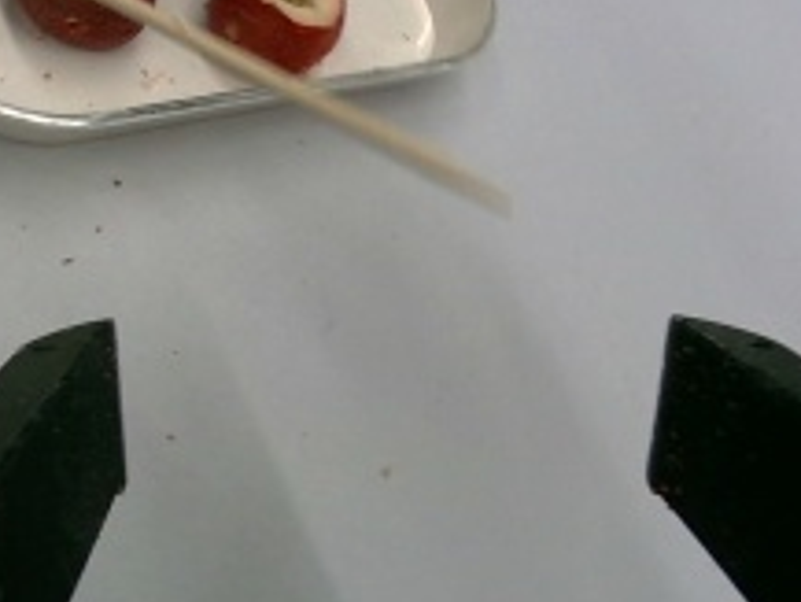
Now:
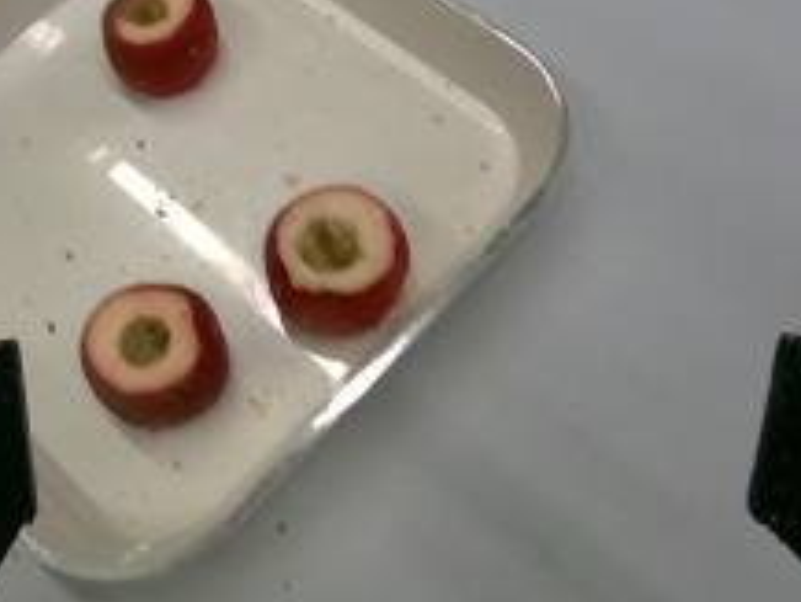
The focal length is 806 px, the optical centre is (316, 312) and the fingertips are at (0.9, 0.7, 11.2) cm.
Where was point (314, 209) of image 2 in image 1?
out of view
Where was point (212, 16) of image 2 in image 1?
out of view
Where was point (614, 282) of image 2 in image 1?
[458, 170]
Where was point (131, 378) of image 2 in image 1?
out of view
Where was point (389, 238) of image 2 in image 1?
[338, 7]
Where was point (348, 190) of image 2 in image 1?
out of view
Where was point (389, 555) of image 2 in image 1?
[202, 253]
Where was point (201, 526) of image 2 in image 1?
[54, 124]
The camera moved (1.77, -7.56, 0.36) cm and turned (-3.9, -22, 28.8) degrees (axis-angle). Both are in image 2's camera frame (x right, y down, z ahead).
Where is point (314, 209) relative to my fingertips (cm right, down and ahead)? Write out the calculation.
Same point in image 1: out of view, so can't triangulate
Depth by eye: about 16.8 cm
Right of the camera = (x - centre x) * depth / focal length = (314 - 316) * 16.8 / 806 = 0.0 cm
Down from the camera = (y - centre y) * depth / focal length = (209 - 312) * 16.8 / 806 = -2.1 cm
From the fingertips = (right, down, depth) - fingertips = (0.0, -2.1, 16.8) - (0.9, 0.7, 11.2) = (-0.9, -2.8, 5.6) cm
Between the fingers? no
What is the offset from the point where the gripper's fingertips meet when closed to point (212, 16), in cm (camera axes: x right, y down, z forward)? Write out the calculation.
Same point in image 1: out of view, so can't triangulate
Depth by eye: about 19.8 cm
Right of the camera = (x - centre x) * depth / focal length = (212 - 316) * 19.8 / 806 = -2.6 cm
Down from the camera = (y - centre y) * depth / focal length = (16 - 312) * 19.8 / 806 = -7.3 cm
From the fingertips = (right, down, depth) - fingertips = (-2.6, -7.3, 19.8) - (0.9, 0.7, 11.2) = (-3.5, -8.0, 8.6) cm
Between the fingers? no
